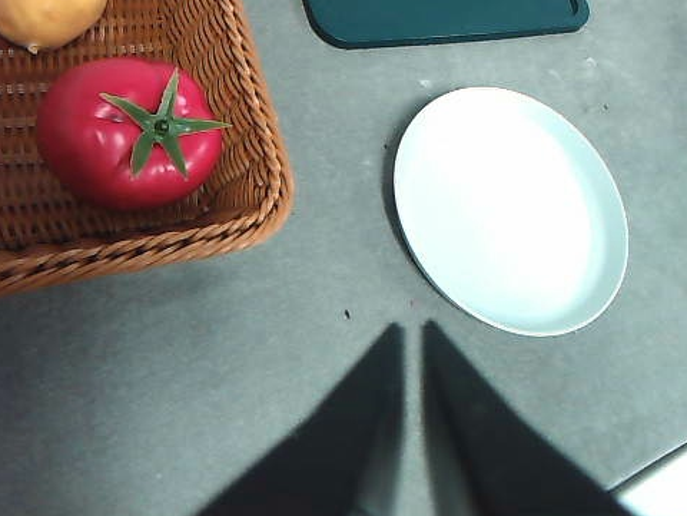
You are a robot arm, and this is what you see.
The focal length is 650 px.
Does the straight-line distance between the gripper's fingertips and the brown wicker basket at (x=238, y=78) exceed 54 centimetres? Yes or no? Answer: no
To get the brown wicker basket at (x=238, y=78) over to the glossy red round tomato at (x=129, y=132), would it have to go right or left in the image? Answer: left
